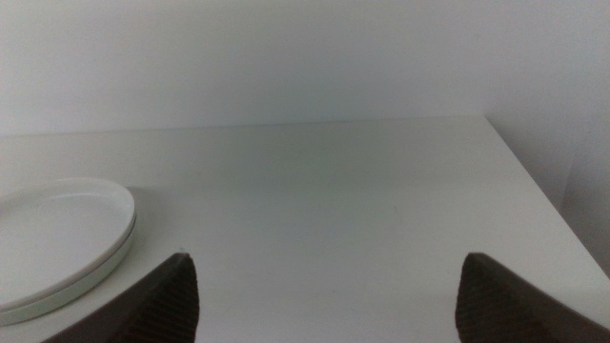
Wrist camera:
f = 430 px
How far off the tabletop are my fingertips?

177 mm

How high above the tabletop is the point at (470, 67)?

75 mm

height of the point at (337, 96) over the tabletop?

37 mm

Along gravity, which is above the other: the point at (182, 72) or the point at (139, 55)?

the point at (139, 55)

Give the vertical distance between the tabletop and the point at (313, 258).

0 mm

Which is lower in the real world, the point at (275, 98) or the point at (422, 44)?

the point at (275, 98)

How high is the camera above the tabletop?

264 mm

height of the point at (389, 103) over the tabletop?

24 mm

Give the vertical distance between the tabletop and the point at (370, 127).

0 mm

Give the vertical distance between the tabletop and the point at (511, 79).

56 mm

